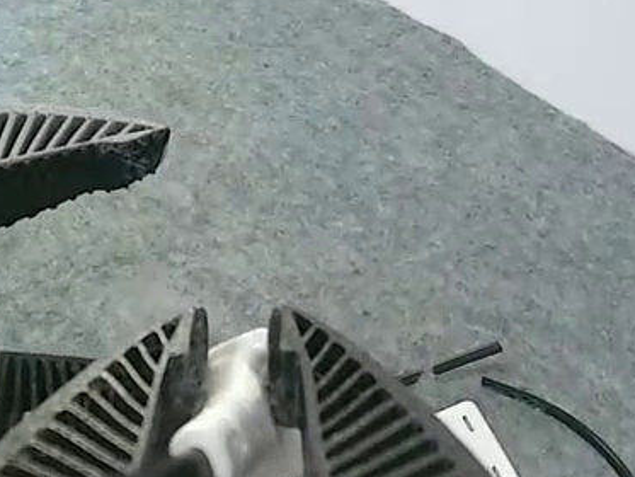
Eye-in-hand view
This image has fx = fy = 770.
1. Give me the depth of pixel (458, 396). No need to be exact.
0.35 meters
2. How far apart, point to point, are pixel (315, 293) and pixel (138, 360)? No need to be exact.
0.26 meters
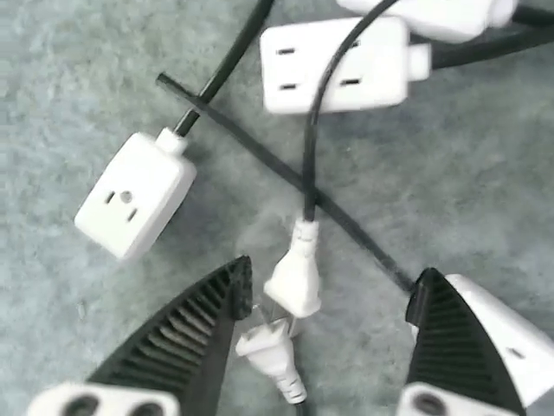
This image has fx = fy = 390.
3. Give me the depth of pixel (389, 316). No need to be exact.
0.16 meters
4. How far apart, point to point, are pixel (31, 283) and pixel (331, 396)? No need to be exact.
0.17 meters
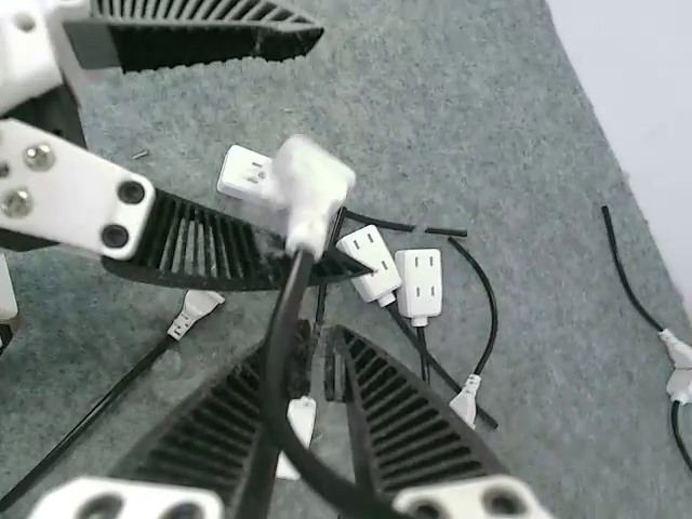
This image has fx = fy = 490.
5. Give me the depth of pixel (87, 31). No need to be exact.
0.12 meters
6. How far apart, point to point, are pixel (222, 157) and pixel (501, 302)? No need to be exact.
0.24 meters
